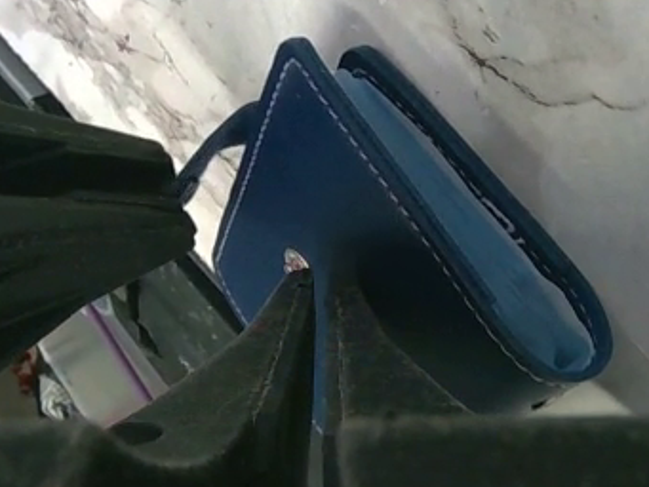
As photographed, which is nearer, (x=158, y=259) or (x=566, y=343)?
(x=566, y=343)

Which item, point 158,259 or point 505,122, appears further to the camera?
point 158,259

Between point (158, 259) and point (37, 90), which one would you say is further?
point (37, 90)

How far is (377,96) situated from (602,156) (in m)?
0.045

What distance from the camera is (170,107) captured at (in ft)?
0.784

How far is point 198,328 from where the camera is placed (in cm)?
33.9

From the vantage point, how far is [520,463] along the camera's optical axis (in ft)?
0.107

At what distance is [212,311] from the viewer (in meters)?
0.314

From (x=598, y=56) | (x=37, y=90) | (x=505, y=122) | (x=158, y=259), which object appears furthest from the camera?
(x=37, y=90)

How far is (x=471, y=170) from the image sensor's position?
5.09 inches

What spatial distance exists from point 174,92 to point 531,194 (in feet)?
0.461

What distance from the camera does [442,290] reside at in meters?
0.123

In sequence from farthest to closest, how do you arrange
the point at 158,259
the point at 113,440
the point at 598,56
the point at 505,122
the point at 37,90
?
1. the point at 37,90
2. the point at 158,259
3. the point at 505,122
4. the point at 598,56
5. the point at 113,440

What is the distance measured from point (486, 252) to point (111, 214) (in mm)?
77

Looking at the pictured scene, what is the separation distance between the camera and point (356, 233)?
0.453ft

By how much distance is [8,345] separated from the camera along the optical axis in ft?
0.527

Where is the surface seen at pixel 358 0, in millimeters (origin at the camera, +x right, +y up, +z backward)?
(6, 46, -138)

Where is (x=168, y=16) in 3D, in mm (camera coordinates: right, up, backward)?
(-44, 64, -208)

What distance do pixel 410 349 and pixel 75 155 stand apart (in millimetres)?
81

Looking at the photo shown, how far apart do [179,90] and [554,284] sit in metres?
0.142

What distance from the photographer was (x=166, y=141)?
0.257 meters

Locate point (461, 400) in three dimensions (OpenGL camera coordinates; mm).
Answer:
(24, -28, -133)

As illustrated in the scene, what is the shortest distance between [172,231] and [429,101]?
64 mm
